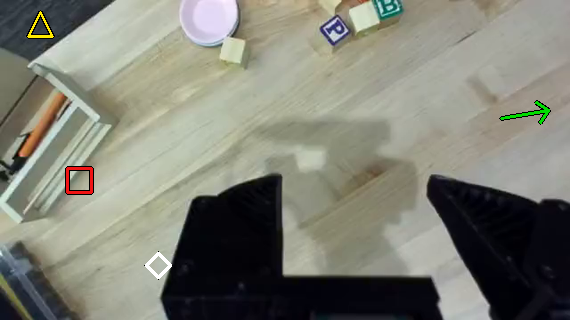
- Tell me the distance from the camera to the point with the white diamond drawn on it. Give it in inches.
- 18.0 inches.
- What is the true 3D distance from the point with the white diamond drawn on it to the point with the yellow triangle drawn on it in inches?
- 63.7 inches.
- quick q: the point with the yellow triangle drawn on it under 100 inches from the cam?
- Yes.
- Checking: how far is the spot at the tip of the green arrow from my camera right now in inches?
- 15.7 inches.
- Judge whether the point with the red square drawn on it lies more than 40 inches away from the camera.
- No.
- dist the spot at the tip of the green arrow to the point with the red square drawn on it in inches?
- 25.0 inches.
